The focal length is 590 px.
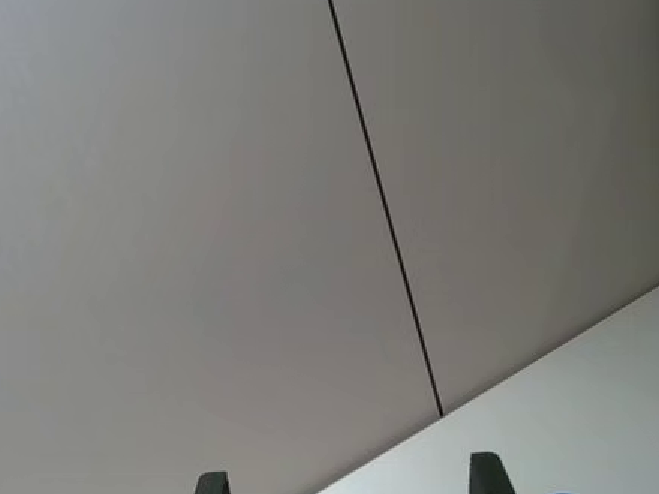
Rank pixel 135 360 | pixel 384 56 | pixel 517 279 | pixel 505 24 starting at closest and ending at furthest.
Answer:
pixel 135 360 < pixel 384 56 < pixel 505 24 < pixel 517 279

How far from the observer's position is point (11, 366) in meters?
0.424

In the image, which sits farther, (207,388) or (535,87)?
(535,87)

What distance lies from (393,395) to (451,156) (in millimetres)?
242

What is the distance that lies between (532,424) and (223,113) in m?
0.394

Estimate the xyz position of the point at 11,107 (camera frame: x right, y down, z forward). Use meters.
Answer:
(-0.220, -0.096, 0.411)

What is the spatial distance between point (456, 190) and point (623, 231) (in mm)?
253

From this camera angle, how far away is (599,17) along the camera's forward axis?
25.14 inches

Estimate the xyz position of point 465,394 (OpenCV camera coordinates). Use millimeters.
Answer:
(145, 158, 622)

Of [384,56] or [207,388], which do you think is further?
[384,56]

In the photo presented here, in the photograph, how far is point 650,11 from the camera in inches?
26.38

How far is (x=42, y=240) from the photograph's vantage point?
0.427m

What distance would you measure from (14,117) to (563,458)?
0.502 meters

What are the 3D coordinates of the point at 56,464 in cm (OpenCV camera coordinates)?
(-21.0, 16.7, 44.1)

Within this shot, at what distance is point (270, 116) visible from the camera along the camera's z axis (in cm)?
49.7

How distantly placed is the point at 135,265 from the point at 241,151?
4.92 inches

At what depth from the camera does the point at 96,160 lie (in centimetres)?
43.9

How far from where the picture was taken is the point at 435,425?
1.911 ft

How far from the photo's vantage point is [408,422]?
590 mm

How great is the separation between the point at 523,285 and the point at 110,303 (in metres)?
0.425

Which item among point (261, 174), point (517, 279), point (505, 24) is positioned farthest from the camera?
point (517, 279)

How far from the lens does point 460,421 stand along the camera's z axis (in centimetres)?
58.1

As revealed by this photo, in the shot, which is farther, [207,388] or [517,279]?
[517,279]
